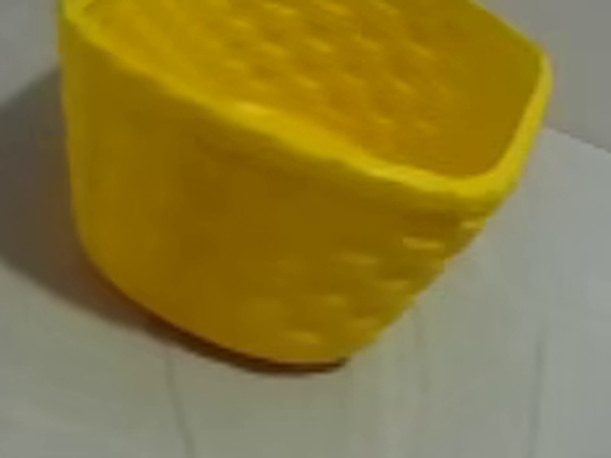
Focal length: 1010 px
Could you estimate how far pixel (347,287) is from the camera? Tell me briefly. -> Around 393mm.
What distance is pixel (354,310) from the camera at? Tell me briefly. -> It's 406mm away.
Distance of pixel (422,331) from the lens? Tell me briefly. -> Looks like 488mm.
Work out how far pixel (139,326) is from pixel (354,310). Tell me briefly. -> Approximately 92mm.
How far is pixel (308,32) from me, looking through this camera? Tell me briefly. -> Its depth is about 550mm.
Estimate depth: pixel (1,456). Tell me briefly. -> Pixel (1,456) sits about 343mm away.
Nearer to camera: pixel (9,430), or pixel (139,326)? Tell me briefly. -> It looks like pixel (9,430) is nearer.
